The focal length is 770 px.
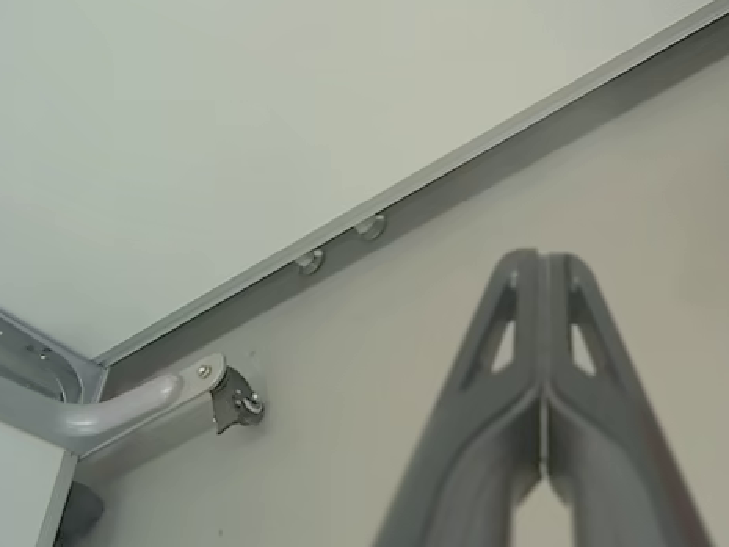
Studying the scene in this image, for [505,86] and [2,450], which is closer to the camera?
[505,86]

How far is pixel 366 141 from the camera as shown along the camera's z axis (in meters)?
0.793

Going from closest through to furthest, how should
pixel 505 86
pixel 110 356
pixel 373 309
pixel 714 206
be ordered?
pixel 714 206 → pixel 505 86 → pixel 373 309 → pixel 110 356

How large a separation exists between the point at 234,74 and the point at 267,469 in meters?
0.394

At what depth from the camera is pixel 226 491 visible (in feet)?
2.800

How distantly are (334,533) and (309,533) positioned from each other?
32mm

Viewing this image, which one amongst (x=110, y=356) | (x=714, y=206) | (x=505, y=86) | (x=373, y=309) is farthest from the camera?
(x=110, y=356)

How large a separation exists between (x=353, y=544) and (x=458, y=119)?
1.339 feet

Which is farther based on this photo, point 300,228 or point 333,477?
point 300,228

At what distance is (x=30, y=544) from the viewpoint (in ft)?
2.783

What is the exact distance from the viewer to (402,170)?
0.819m

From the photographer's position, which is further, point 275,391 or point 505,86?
point 275,391

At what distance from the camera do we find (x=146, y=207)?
0.856m

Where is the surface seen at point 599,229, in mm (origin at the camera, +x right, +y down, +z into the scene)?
(221, -41, 705)

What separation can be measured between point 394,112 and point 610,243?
0.251 meters

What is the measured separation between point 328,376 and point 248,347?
0.544 ft

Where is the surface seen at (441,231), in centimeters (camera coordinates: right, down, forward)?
(8.6, -4.7, 86.0)

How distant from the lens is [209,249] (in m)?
0.900

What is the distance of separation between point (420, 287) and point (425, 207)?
4.76 inches

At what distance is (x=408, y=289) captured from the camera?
0.842 metres

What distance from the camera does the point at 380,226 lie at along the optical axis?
3.073ft

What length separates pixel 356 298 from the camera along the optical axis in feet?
2.932

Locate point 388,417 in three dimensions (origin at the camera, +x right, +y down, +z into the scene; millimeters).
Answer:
(25, 136, 757)
